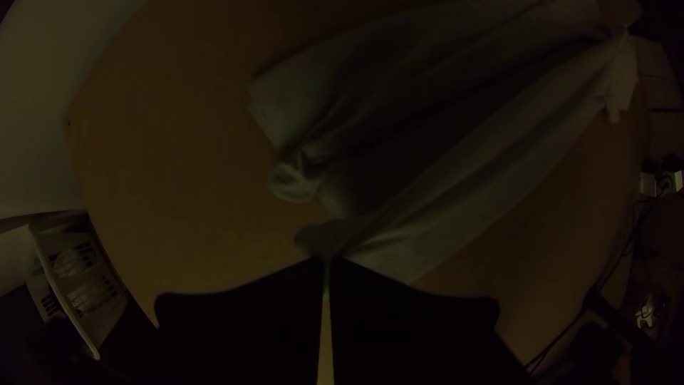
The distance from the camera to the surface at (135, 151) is 20.4 centimetres.
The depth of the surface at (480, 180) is 17.2 centimetres.
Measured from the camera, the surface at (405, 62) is 16.7 centimetres away.
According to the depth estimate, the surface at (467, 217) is 18.1 centimetres from the camera.
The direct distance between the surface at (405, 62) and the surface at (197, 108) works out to 18.5 centimetres.
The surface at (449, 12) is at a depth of 15.7 centimetres.
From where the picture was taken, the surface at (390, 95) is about 16.4 centimetres away.
